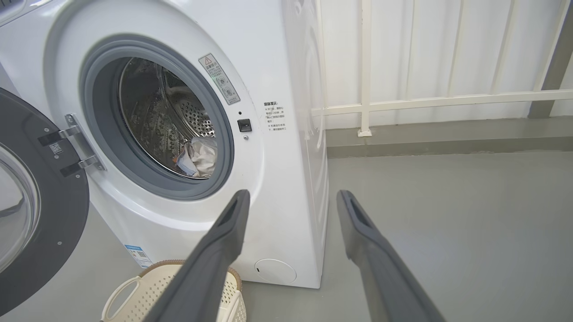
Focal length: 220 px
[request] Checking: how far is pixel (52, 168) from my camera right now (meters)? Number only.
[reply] 0.409
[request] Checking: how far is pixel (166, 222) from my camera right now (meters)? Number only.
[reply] 0.526
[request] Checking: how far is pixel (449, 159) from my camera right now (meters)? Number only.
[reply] 0.934
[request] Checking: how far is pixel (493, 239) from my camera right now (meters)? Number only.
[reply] 0.579
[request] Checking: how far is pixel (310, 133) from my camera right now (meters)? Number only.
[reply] 0.438
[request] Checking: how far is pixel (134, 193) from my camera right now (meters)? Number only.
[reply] 0.517
